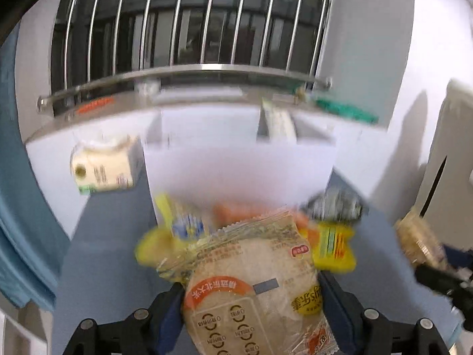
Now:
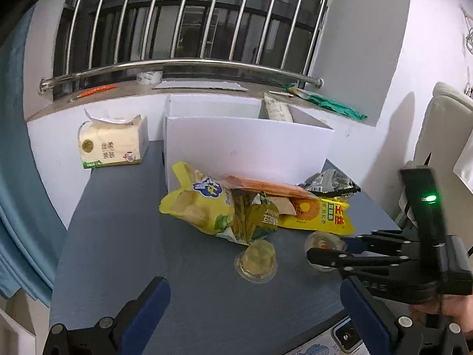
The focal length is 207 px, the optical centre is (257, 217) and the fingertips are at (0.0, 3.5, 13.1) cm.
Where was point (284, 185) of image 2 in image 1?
[279, 215]
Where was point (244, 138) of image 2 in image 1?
[233, 164]
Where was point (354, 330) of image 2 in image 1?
out of view
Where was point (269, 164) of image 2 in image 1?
[265, 187]
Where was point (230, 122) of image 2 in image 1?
[216, 149]
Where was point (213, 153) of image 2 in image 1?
[201, 181]
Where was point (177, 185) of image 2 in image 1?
[162, 218]
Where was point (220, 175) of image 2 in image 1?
[207, 205]
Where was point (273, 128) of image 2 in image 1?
[265, 152]
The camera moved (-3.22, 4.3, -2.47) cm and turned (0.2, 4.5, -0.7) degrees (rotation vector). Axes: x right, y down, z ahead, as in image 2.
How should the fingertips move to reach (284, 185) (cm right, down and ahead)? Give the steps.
Same point in image 1: (279, 215)
Lens distortion: small
With the camera's turn undone = (279, 215) rotated by (-0.2, -4.5, 0.7) degrees = (263, 216)
Parallax in y = 216 - 185 = 31 px
Pixels from centre = 216 - 217 = -1 px
Depth = (focal length * move down - pixels from centre * move ahead) / parallax = (207 * 4.3 - (-1) * (-2.47)) / 31 = (890.1 - 2.47) / 31 = 887.63 / 31 = 28.6 cm
Right of the camera: about 3.9 cm
Down from the camera: about -4.5 cm
Offset = (right, down, depth) - fingertips = (3.9, -4.5, 28.6) - (0.0, 3.5, 13.1) = (3.9, -8.0, 15.5) cm
Between the fingers? no
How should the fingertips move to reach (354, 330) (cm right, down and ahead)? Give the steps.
Same point in image 1: out of view, so can't triangulate
Depth: about 16.9 cm
Right of the camera: about 9.9 cm
Down from the camera: about 11.4 cm
Offset = (right, down, depth) - fingertips = (9.9, 11.4, 16.9) - (0.0, 3.5, 13.1) = (9.9, 7.9, 3.8) cm
Between the fingers? no
